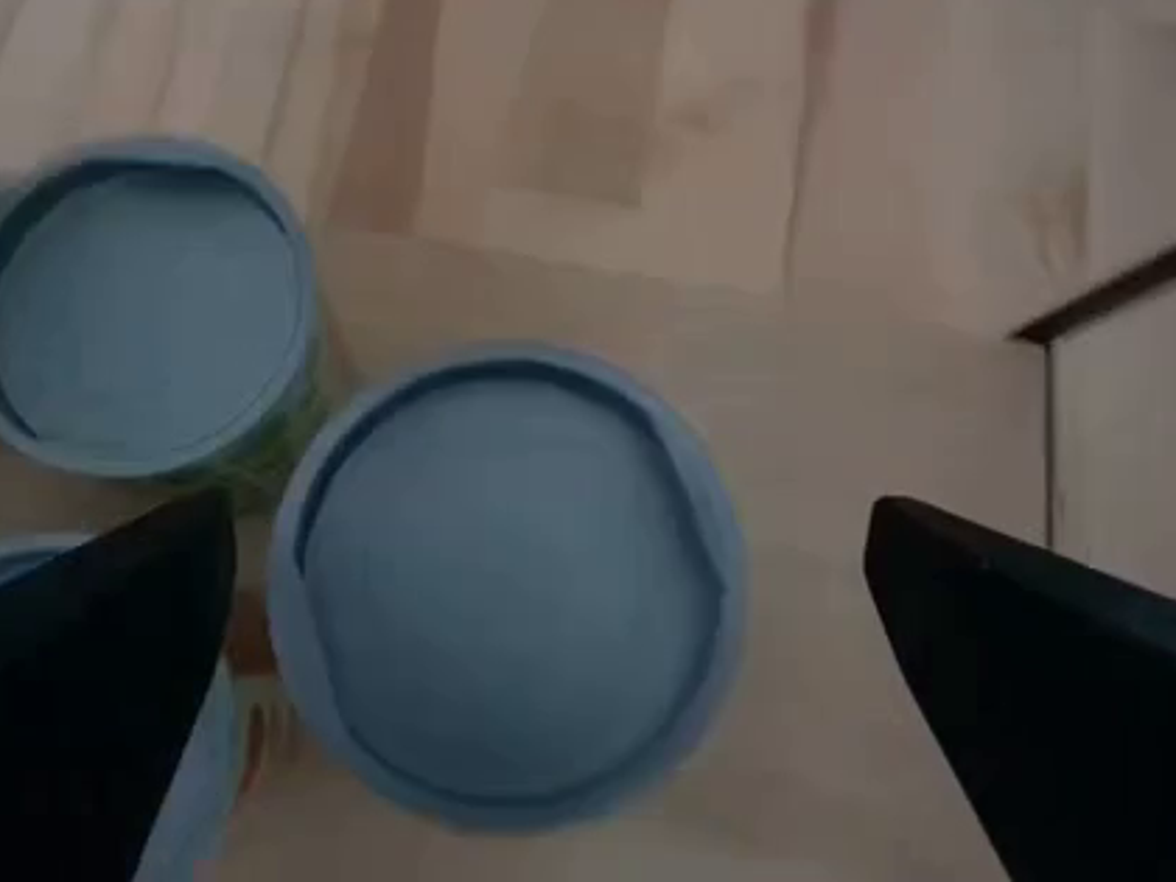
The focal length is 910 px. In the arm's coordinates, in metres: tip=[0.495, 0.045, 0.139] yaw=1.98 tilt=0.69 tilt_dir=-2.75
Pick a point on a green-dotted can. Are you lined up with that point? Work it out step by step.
Green-dotted can: pixel (138, 331)
Where the gripper would land if it went straight down: (564, 565)
Offset right in the image ≈ -0.073 m
Offset up in the image ≈ 0.046 m
Image right, in the arm's axes = (cos(yaw), sin(yaw)) = (cos(1.98), sin(1.98)) = (-0.398, 0.917)
Image up, in the arm's axes = (-sin(yaw), cos(yaw)) = (-0.917, -0.398)
Move = offset right * image right + offset up * image up = -0.073 * (-0.398, 0.917) + 0.046 * (-0.917, -0.398) = (-0.013, -0.085) m
Goal = tip + move = (0.495, 0.045) + (-0.013, -0.085) = (0.482, -0.040) m
Distance to move = sqrt((-0.013)^2 + (-0.085)^2) = 0.086 m
Lined up (within 0.02 m)? 0.086 >= 0.02, so no
